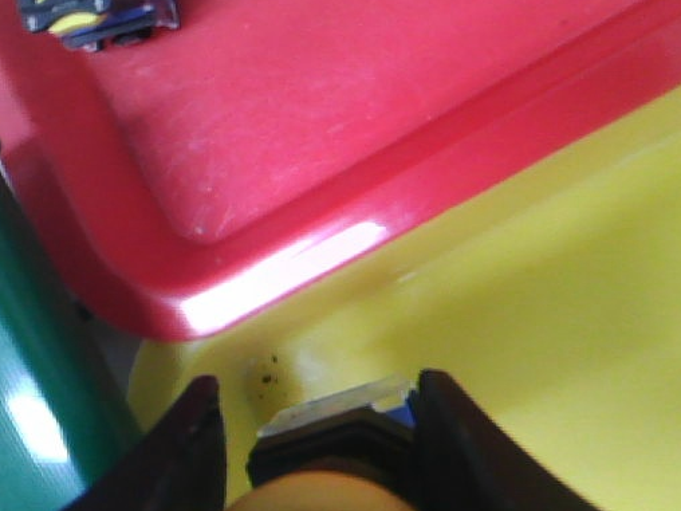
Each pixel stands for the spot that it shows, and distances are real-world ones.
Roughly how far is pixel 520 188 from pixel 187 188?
0.096m

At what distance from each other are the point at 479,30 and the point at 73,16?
0.106m

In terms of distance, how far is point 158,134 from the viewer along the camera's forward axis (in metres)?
0.198

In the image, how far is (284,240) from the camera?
0.545 ft

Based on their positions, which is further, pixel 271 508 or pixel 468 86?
pixel 468 86

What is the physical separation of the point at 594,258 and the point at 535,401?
4.3 centimetres

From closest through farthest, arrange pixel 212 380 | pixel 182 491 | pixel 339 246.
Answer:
1. pixel 182 491
2. pixel 212 380
3. pixel 339 246

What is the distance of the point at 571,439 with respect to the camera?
7.40 inches

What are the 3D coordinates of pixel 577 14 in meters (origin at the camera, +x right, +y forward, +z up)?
(0.063, 0.179, 0.065)

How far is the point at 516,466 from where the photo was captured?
0.275ft

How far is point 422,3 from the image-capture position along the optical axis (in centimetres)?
18.6

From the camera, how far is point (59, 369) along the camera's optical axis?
0.456ft

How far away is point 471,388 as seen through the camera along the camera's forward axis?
7.51 inches

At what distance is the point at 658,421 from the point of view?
18.5 centimetres

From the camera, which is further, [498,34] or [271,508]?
[498,34]

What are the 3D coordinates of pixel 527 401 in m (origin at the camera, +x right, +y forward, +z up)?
(0.052, 0.189, -0.041)

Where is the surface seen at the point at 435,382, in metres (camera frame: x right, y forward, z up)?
(0.015, 0.108, -0.021)

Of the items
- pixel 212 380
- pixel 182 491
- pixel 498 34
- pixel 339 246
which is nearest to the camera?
pixel 182 491

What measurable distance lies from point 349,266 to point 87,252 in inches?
2.73

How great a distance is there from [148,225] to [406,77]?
0.086 meters

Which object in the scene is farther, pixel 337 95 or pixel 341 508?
pixel 337 95

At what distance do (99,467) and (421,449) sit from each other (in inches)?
2.76

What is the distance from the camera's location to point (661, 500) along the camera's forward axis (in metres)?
0.186
